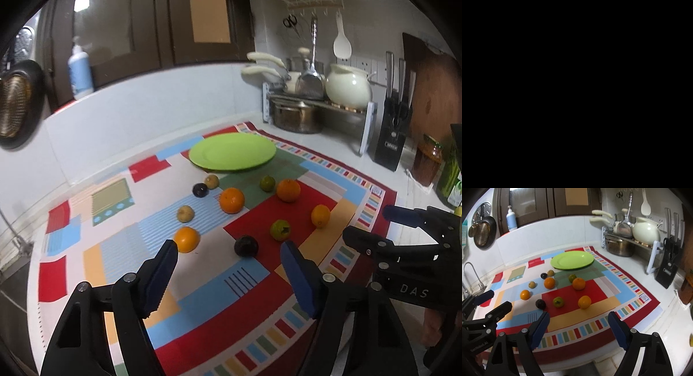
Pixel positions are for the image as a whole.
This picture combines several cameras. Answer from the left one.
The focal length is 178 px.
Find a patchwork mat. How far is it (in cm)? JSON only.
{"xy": [115, 260], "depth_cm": 22.3}
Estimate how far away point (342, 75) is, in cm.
33.4
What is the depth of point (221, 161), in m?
0.417
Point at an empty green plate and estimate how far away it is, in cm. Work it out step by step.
Location: (231, 150)
Opposite edges: (188, 155), (276, 148)
Size in pixels = sqrt((276 - 188)^2 + (155 - 148)^2) = 88 px
Actual size: about 22.2 cm
Depth = focal length * actual size / size in pixels = 178 * 22.2 / 88 = 44.9 cm
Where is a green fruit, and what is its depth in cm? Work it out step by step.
Location: (280, 230)
Opposite edges: (280, 219), (280, 241)
Size in pixels = 241 - 219 = 22 px
Actual size: about 3.0 cm
Depth = focal length * actual size / size in pixels = 178 * 3.0 / 22 = 24.3 cm
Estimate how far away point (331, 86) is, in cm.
38.3
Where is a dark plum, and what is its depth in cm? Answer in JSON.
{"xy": [246, 245], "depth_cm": 21.2}
